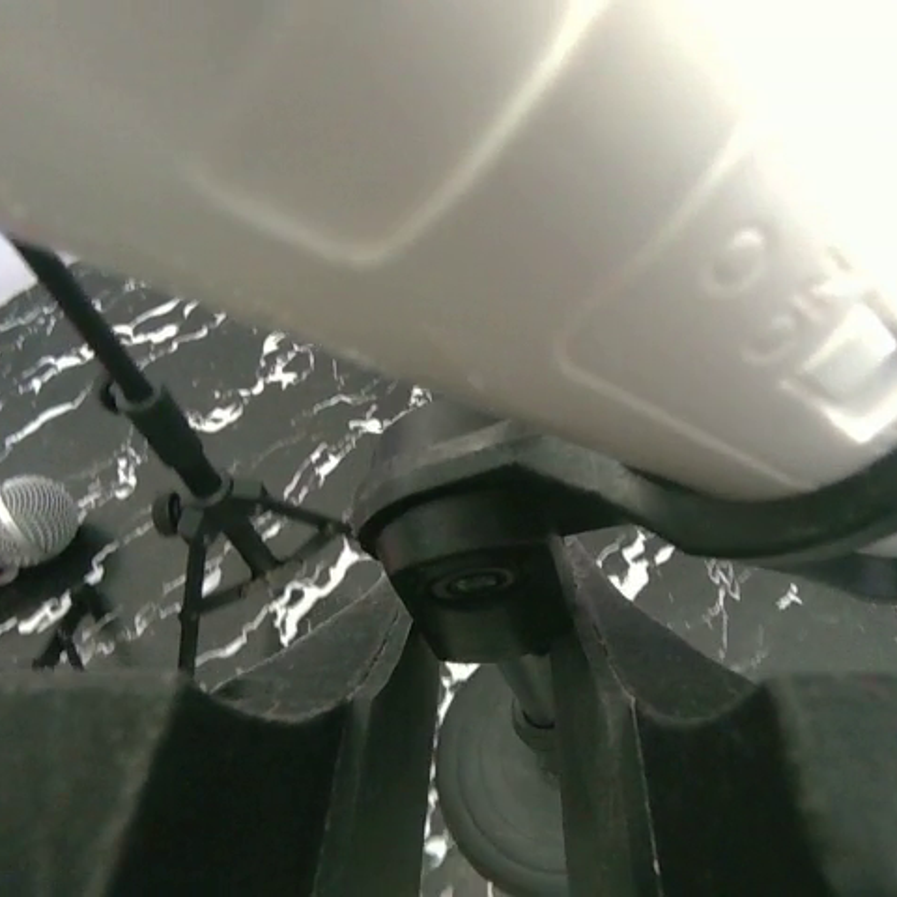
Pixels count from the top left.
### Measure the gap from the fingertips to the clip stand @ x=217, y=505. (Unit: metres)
The gap is 0.223m.

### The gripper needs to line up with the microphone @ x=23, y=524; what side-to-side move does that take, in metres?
My estimate is 0.265m to the left.

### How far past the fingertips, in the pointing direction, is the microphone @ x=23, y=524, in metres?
Something like 0.150m.

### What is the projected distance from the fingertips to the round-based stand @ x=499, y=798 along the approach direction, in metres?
The round-based stand @ x=499, y=798: 0.016m.

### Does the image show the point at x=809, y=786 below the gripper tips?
Yes.

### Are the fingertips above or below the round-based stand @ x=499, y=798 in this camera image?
The fingertips appear above the round-based stand @ x=499, y=798 in the camera image.

